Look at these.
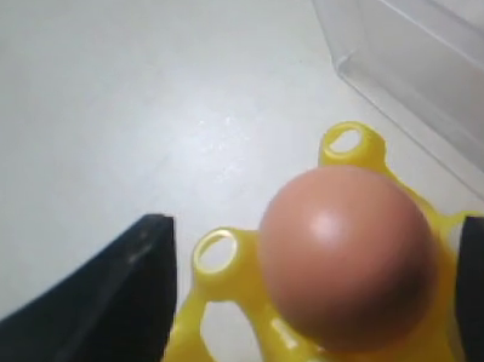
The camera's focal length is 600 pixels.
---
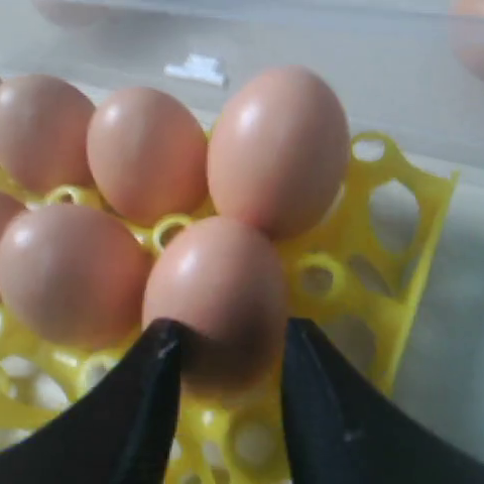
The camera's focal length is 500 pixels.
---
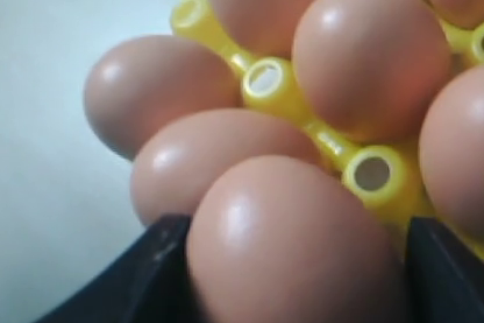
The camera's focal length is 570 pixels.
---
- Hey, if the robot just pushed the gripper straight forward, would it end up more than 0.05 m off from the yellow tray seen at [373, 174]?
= no
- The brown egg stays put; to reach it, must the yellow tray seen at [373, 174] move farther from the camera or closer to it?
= closer
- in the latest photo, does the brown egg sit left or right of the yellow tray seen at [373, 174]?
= left
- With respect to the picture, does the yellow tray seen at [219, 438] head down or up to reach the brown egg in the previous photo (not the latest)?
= up
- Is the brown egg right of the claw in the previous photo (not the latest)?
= no
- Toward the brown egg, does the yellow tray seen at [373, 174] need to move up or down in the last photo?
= down
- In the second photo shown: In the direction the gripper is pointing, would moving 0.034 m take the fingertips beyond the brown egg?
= no
